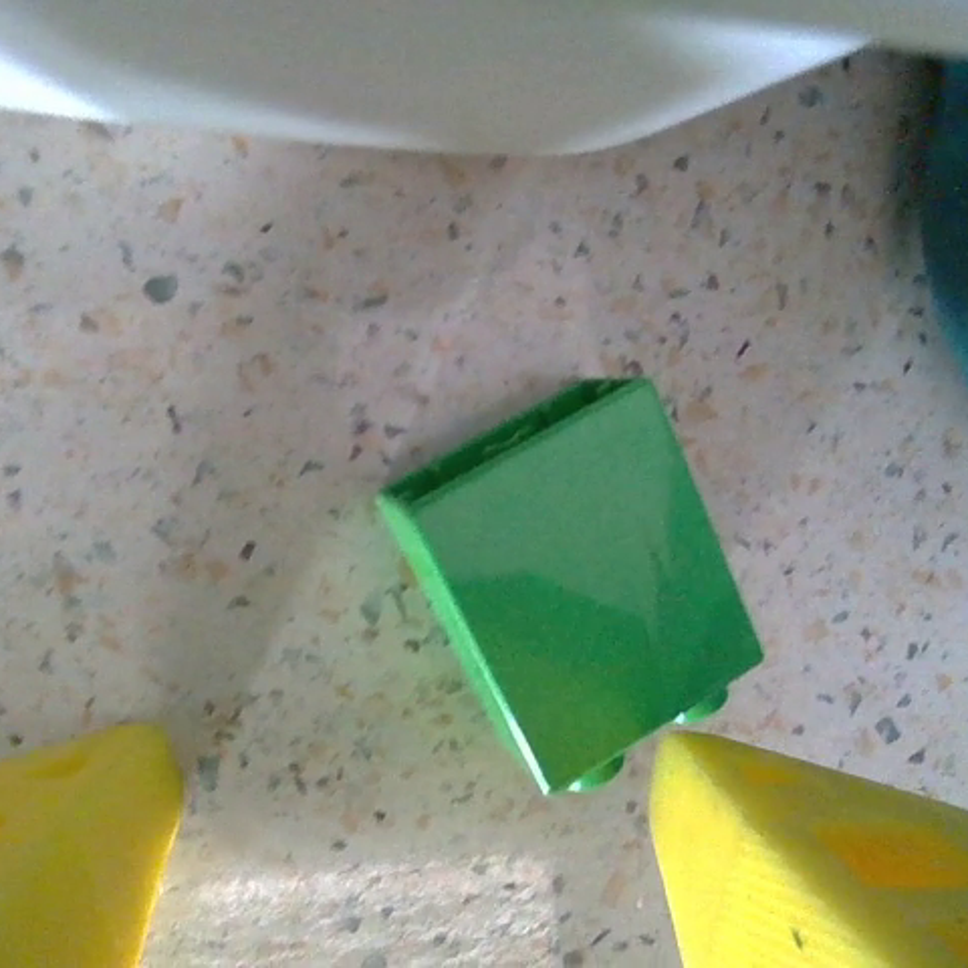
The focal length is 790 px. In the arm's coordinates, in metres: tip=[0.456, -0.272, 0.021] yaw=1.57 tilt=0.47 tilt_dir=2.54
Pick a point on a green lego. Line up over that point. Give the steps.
Green lego: pixel (579, 585)
Where the gripper would land: (392, 746)
Offset right in the picture ≈ 0.017 m
Offset up in the picture ≈ 0.023 m
Picture right, in the arm's axes = (cos(yaw), sin(yaw)) = (cos(1.57), sin(1.57)) = (0.001, 1.000)
Picture up, in the arm's axes = (-sin(yaw), cos(yaw)) = (-1.000, 0.001)
Move = offset right × picture right + offset up × picture up = 0.017 × (0.001, 1.000) + 0.023 × (-1.000, 0.001) = (-0.023, 0.017) m
New position = tip + move = (0.456, -0.272) + (-0.023, 0.017) = (0.433, -0.255) m
Distance to move = √((-0.023)² + 0.017²) = 0.029 m
Lined up already (within 0.02 m)? 0.029 ≥ 0.02, so no
